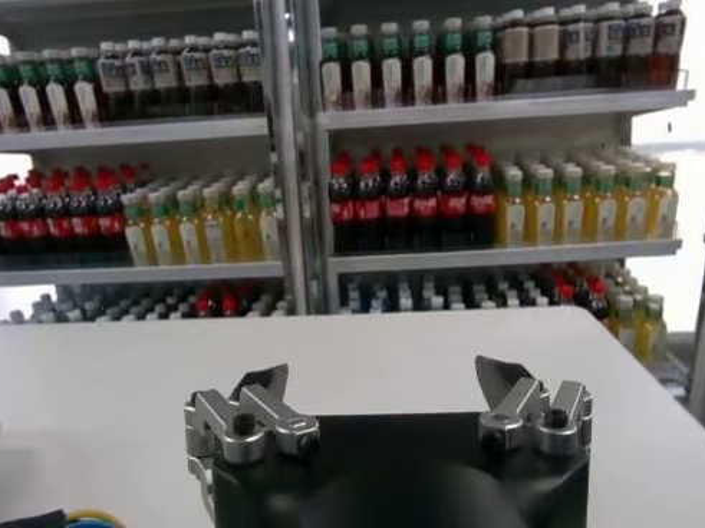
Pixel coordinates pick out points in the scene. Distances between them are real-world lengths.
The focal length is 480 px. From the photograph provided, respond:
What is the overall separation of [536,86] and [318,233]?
2.080 ft

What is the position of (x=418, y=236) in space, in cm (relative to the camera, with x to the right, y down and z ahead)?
(16.9, -7.1, 120.6)

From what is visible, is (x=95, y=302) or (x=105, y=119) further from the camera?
(x=95, y=302)

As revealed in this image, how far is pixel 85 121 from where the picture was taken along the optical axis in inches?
48.79

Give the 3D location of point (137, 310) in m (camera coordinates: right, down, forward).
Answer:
(-0.619, 0.134, 1.391)

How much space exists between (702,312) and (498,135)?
2.331 feet

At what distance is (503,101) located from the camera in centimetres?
109.7

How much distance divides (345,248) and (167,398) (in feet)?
2.456

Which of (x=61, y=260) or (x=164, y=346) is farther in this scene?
(x=61, y=260)

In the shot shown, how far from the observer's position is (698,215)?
1.548 metres

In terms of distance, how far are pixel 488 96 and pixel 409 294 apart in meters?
0.540

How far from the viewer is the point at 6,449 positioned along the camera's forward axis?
0.472 meters

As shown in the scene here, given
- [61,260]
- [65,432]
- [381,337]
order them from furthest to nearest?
1. [61,260]
2. [381,337]
3. [65,432]

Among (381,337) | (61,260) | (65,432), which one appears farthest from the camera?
(61,260)

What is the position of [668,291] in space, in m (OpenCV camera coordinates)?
(1.122, 0.099, 1.632)

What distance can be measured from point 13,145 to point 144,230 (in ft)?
1.232

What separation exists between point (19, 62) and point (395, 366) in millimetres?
1267

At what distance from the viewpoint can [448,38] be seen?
1.111 metres

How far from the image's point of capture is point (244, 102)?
3.965 feet

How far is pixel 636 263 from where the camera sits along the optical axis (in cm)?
160.8

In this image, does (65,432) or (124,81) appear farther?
(124,81)

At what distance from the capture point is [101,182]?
1.310 meters

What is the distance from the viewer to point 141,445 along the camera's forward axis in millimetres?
459
